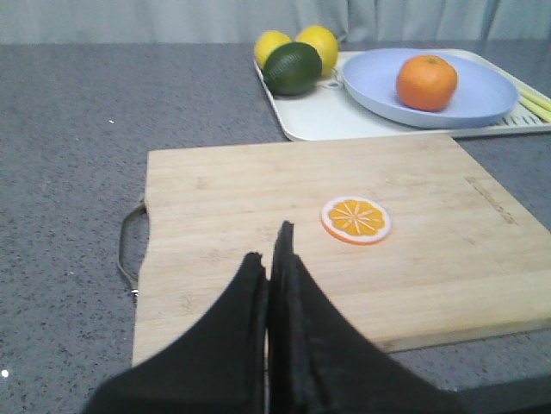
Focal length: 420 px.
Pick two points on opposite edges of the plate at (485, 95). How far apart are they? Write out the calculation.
Actual size ≈ 21.7 cm
Opposite edges: (342, 71), (513, 107)
Size in the image = √((513 - 342)² + (107 - 71)²) = 175 px
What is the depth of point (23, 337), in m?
0.264
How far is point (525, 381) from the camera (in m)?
0.266
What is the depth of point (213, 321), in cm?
8.3
